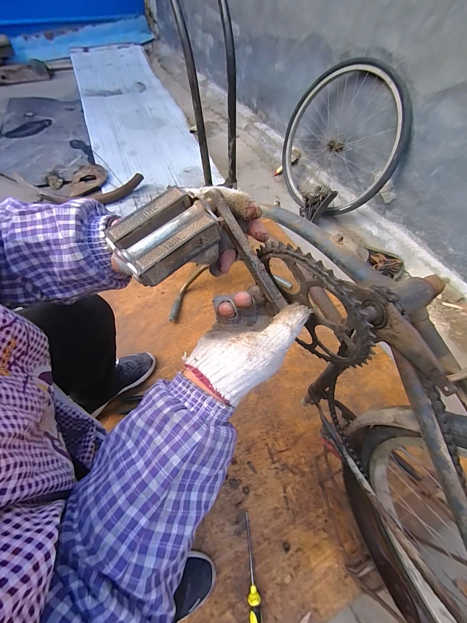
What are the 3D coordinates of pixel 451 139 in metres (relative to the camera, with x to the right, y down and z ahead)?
(0.787, -0.624, 0.942)

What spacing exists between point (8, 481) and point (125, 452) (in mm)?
80

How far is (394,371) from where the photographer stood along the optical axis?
2.938 feet

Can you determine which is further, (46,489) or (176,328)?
(176,328)

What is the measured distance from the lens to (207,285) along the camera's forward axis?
41.52 inches

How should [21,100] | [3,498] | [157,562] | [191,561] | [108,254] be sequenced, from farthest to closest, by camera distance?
[21,100], [191,561], [108,254], [157,562], [3,498]

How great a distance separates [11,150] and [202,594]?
2.221 metres

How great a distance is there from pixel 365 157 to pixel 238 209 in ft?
4.185

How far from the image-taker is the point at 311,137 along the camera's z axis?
4.531ft

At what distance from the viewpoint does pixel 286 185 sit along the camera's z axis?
58.60 inches

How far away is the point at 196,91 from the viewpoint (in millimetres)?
519

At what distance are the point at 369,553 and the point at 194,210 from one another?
84.7 cm

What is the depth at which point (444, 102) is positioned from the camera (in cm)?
91.7

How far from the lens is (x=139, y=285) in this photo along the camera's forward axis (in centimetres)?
102.8

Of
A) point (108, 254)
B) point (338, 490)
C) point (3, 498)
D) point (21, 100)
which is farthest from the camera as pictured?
point (21, 100)

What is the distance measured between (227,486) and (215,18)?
2491 mm

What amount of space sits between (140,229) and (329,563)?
848mm

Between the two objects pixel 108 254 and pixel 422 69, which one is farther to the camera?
pixel 422 69

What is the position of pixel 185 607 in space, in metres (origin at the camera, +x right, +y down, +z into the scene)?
(-0.103, 0.637, 0.561)

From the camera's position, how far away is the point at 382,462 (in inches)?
18.90

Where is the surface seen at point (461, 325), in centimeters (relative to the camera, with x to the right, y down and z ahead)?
(91.0, 5.6, 103.9)

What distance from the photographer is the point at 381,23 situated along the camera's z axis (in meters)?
0.992

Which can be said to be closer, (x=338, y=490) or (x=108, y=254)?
(x=108, y=254)
